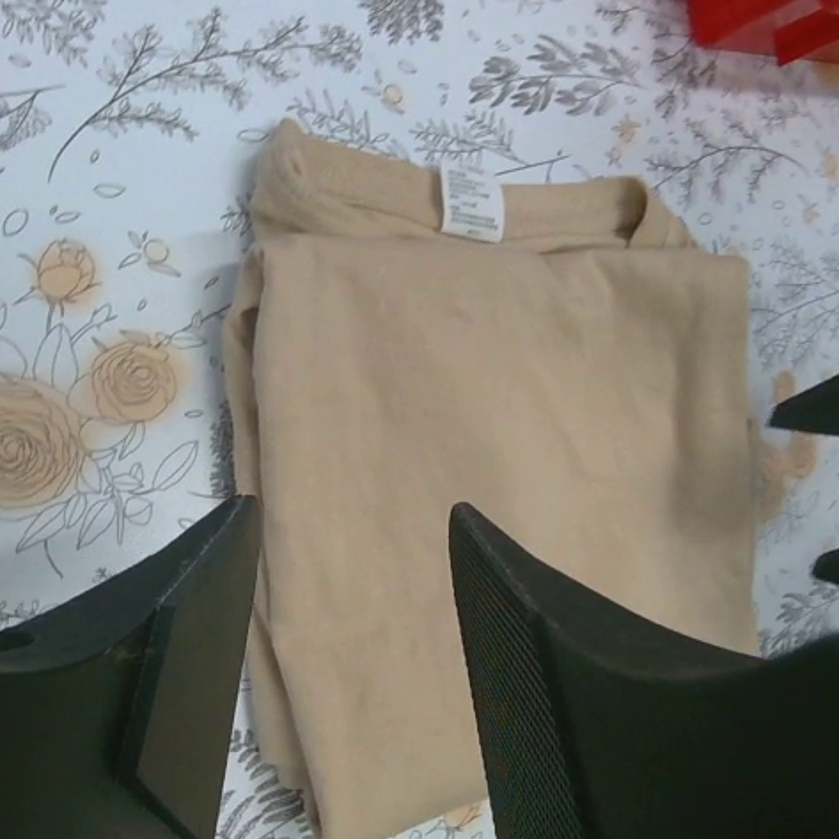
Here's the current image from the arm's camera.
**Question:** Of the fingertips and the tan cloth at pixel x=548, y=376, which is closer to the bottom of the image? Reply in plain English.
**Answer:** The fingertips are nearer the bottom of the image than the tan cloth at pixel x=548, y=376.

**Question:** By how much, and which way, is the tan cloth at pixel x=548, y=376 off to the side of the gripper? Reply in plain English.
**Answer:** The side offset from the fingertips to the tan cloth works out to 7.6 cm to the right.

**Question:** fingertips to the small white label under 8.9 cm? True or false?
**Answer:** False

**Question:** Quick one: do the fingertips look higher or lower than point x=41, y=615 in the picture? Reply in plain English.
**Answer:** In the picture, the fingertips appear higher than point x=41, y=615.

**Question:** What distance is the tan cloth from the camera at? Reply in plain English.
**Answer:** Seen from the camera, the tan cloth lies at a depth of 27.1 cm.

